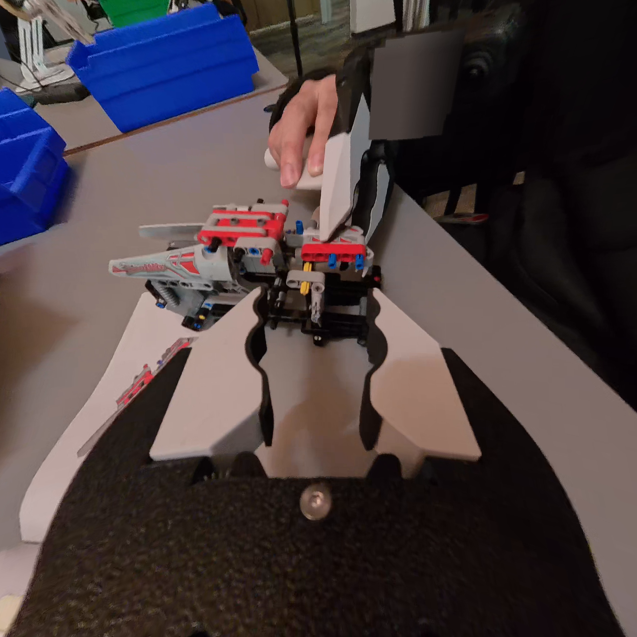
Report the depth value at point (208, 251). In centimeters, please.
About 15.5cm

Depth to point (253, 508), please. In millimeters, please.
About 49mm

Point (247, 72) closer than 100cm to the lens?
Yes

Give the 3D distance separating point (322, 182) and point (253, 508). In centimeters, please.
About 16.7cm

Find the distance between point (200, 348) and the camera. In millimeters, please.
About 93mm

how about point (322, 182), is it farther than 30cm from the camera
No

